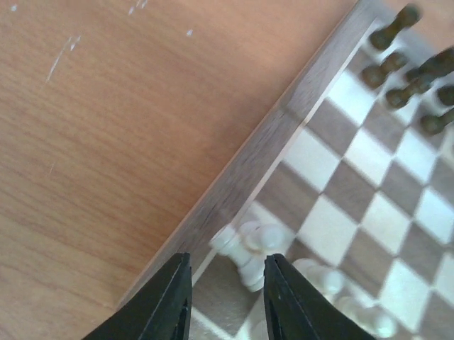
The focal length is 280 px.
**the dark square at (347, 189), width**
2.9 cm

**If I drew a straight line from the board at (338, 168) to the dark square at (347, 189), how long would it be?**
1.4 cm

